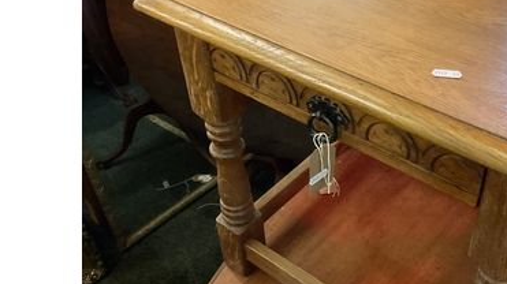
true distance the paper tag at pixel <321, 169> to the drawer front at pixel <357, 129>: 8.3 centimetres
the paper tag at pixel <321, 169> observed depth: 84.4 centimetres
